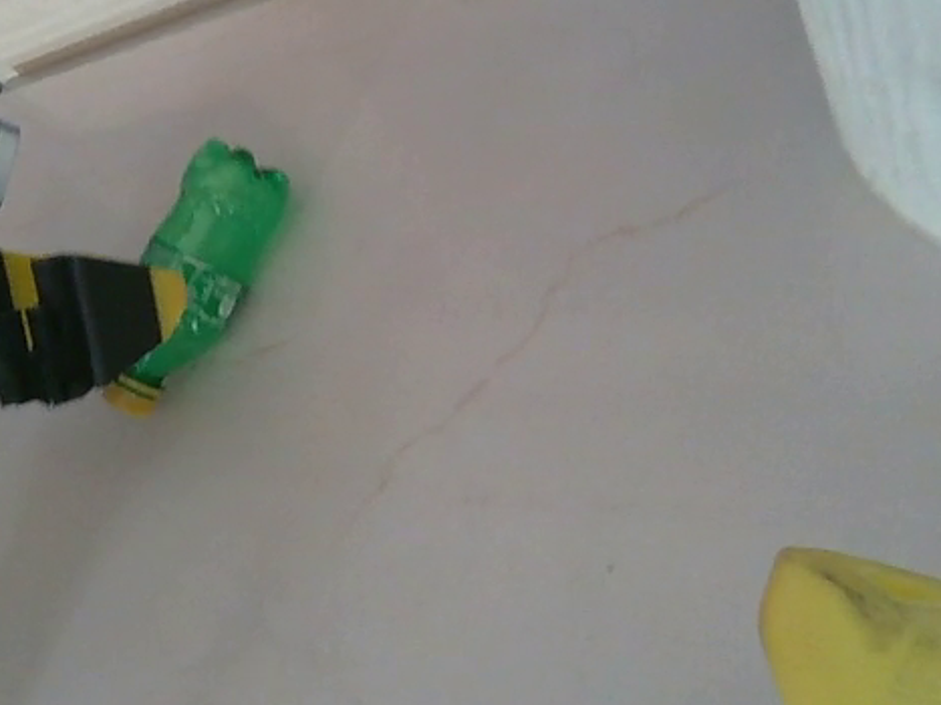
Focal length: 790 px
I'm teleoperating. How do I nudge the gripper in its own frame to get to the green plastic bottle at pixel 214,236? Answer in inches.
You'd move 3.3 in left, 3.6 in down and 13.2 in forward.
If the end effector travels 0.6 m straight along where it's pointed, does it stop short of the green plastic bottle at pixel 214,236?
No.
